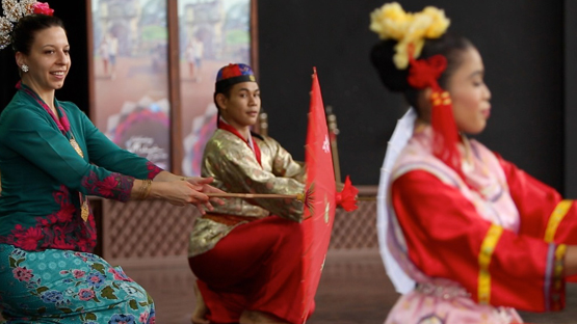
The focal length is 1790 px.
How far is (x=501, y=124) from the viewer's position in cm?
1444

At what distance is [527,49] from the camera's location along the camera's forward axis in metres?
14.4

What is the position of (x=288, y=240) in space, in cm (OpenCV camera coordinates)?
(0, 32, 726)

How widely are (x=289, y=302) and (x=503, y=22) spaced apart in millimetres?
7476

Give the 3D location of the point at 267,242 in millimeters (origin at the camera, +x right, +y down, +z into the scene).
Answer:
(-85, 328, 7278)

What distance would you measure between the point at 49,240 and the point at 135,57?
23.7ft

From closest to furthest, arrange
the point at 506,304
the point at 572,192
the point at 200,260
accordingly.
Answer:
the point at 506,304, the point at 200,260, the point at 572,192

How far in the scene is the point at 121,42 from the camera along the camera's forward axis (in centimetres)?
1217

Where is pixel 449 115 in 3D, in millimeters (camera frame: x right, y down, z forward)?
(296, -85, 3279)

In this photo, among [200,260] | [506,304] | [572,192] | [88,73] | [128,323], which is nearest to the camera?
[506,304]

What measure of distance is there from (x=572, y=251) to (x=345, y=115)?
1071 centimetres

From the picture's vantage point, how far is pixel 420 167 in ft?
10.6

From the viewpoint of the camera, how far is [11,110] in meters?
5.18

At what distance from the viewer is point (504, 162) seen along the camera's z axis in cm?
357

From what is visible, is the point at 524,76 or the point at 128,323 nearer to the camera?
the point at 128,323

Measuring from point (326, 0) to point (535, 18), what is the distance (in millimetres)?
1838

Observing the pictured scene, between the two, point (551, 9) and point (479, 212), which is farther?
point (551, 9)

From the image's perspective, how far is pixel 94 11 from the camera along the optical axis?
12015 millimetres

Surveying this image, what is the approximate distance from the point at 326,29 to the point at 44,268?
880 centimetres

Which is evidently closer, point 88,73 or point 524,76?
point 88,73

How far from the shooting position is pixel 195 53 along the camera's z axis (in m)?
12.5

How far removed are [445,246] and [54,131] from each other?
7.04 feet

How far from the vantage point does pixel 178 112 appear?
12.4 meters
